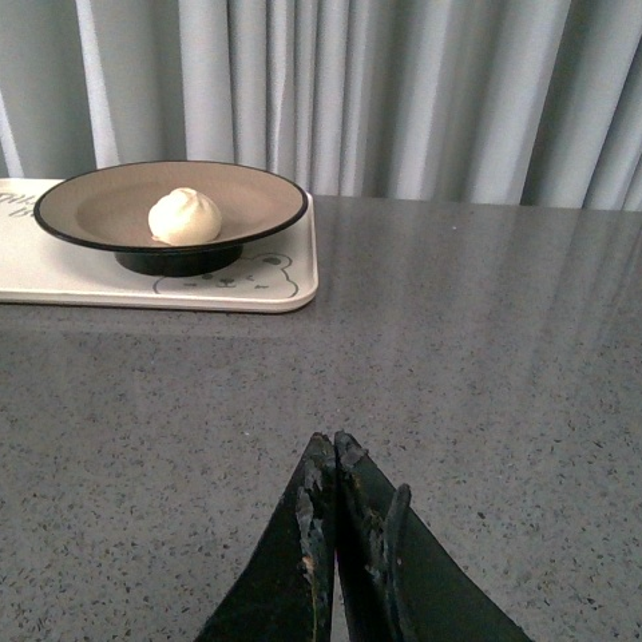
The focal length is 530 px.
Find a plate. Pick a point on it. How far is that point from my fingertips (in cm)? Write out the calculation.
Where the fingertips would meet: at (317, 447), depth ≈ 10.0 cm
Plate: at (95, 210), depth ≈ 47.4 cm
Ahead = object depth − fingertip depth = 47.4 − 10.0 = 37.4 cm
Right of the fingertips ≈ -16.9 cm
Down from the fingertips ≈ -12.7 cm
Total distance = √(ahead² + right² + down²) = √(37.4² + (-16.9)² + (-12.7)²) = 43.0 cm
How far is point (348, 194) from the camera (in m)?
0.643
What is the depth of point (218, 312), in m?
0.392
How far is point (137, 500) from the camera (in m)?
0.243
